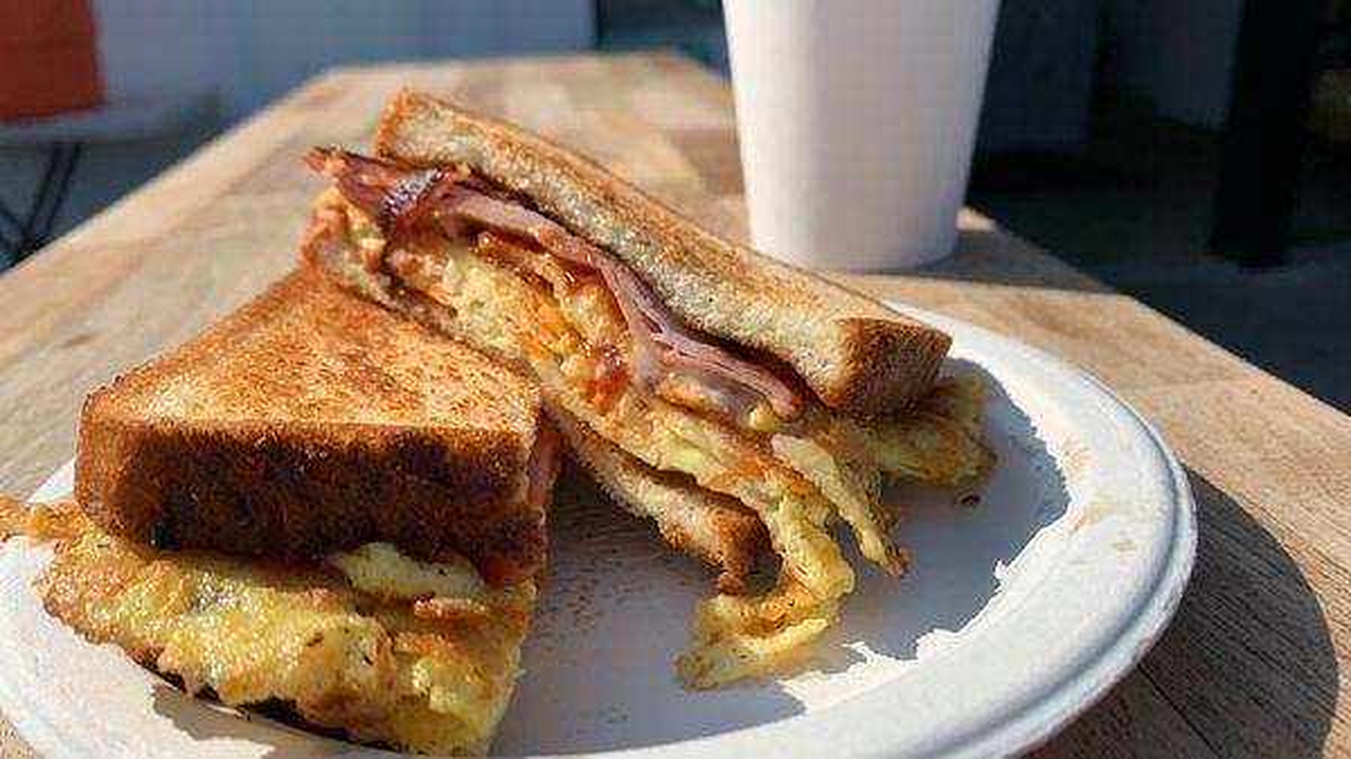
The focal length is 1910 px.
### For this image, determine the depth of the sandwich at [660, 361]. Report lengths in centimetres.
Approximately 33.4 cm

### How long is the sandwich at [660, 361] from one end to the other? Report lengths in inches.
Approximately 5.0 in

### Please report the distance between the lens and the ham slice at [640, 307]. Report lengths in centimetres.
Approximately 34.2 cm

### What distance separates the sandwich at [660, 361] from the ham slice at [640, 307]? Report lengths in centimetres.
Approximately 1.3 cm

